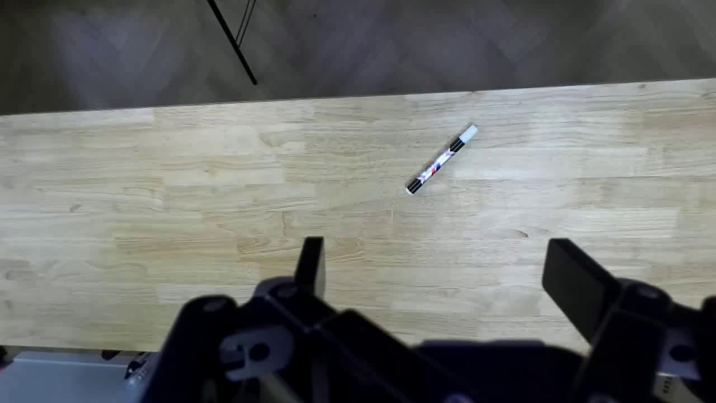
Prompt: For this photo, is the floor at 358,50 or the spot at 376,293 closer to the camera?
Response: The spot at 376,293.

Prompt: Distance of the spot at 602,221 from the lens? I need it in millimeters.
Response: 656 millimeters.

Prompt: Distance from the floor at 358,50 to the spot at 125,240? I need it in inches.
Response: 33.6 inches.

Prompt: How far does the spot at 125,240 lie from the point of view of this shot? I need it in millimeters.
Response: 804 millimeters.

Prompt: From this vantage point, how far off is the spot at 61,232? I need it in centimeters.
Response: 82.0 centimeters.

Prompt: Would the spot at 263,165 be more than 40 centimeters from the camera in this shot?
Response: Yes.

